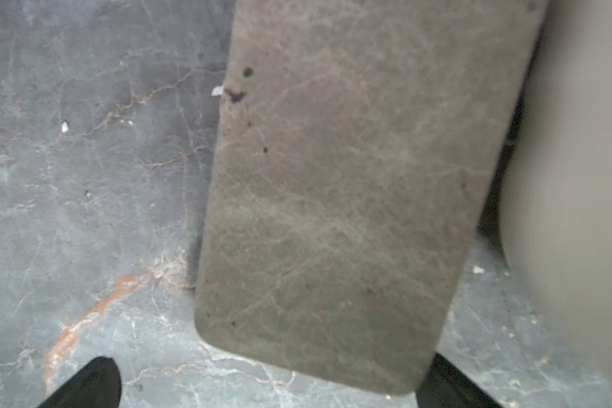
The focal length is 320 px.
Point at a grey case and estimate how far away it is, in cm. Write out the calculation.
Position in the image: (364, 152)
Edge pixels: (219, 110), (498, 152)
Size in pixels = sqrt((498 - 219)^2 + (152 - 110)^2) = 282 px
Actual size: about 6.4 cm
Distance from the camera = focal length * actual size / size in pixels = 320 * 6.4 / 282 = 7.3 cm
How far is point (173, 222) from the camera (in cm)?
12.1
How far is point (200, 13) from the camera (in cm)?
10.6
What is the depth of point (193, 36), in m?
0.11
